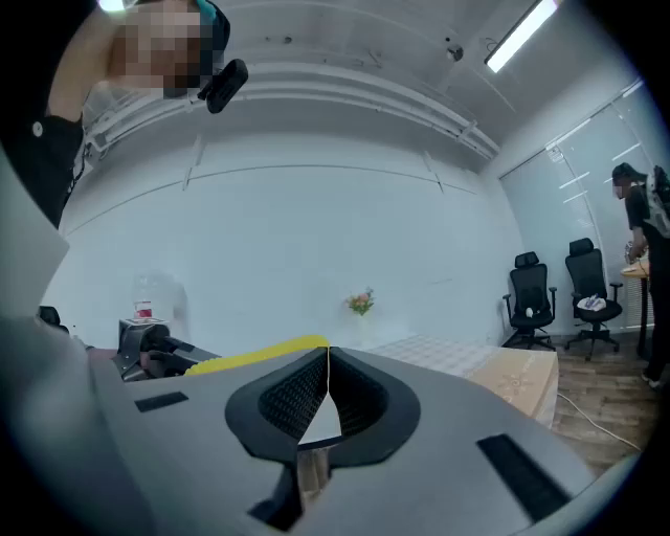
What's the distance to the spot at pixel (322,195) from the camera position?
A) 45.1 inches B) 74.7 inches
Answer: A
Could you estimate how far the spot at pixel (388,293) is from the camera?
A) 73.2 inches B) 41.5 inches C) 23.5 inches
Answer: B
Between the spot at pixel (446,358) and the spot at pixel (386,241), which is at greater depth?
A) the spot at pixel (446,358) B) the spot at pixel (386,241)
Answer: B
Length of the straight line joining the spot at pixel (326,176) and the spot at pixel (257,233)?
A) 98.5 inches B) 52.9 inches C) 28.4 inches D) 183.5 inches
Answer: C
So how far away from us is the spot at pixel (326,176) in this picture?
A) 47.0 inches B) 92.1 inches
Answer: A
How far from the camera would you say the spot at pixel (257,233) is?
A) 21.7 inches B) 68.9 inches C) 122.9 inches D) 38.7 inches
Answer: D
